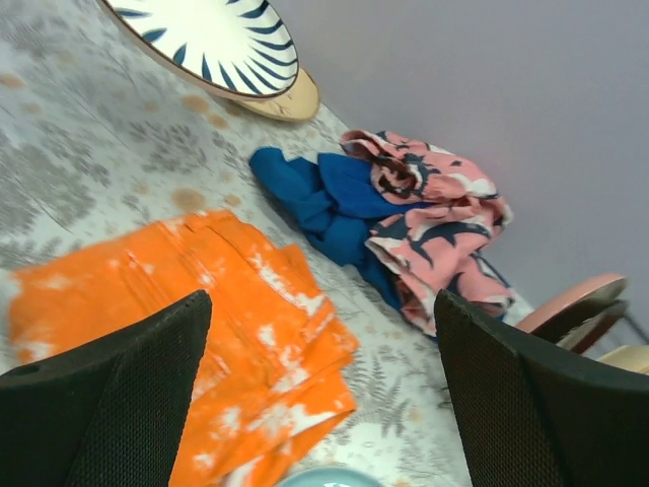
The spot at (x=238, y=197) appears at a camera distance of 0.51 metres.
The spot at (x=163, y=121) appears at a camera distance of 0.52 metres.
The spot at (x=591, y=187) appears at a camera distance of 0.58 metres.
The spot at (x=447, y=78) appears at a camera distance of 0.62 metres.
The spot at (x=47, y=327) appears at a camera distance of 0.30 metres.
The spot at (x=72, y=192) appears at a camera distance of 0.40 metres.
